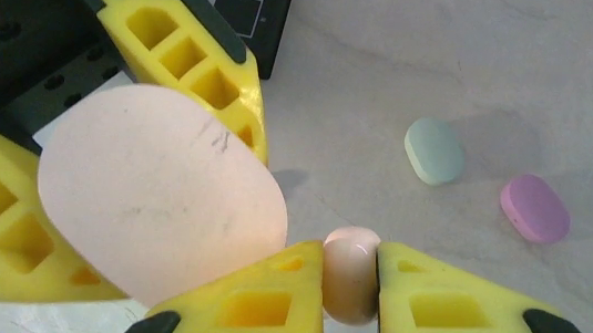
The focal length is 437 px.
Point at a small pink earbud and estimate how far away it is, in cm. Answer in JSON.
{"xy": [351, 272], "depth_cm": 8.7}
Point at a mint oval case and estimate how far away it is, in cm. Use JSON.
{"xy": [435, 151], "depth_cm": 37.0}
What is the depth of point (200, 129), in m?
0.104
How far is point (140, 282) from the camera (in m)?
0.091
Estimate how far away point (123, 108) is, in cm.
10.0
